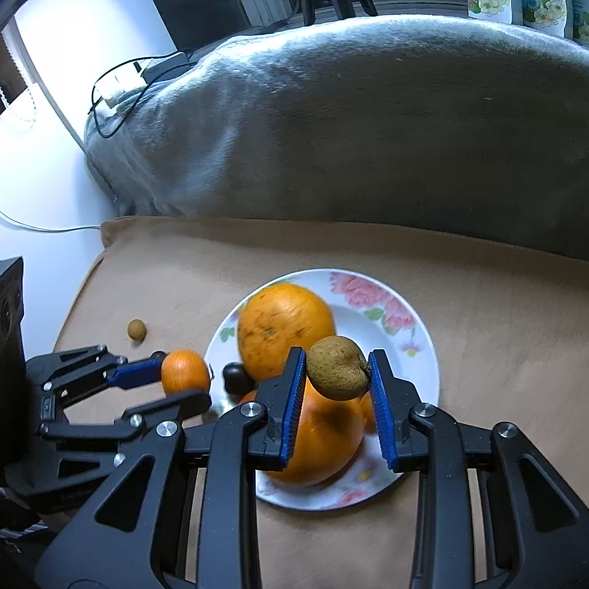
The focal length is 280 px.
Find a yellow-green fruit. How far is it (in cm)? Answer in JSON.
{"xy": [338, 369], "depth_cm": 11.1}
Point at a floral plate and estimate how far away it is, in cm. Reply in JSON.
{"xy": [371, 313], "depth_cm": 20.8}
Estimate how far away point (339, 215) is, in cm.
25.6
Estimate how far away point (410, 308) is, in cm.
18.9
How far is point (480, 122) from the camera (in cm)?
13.5
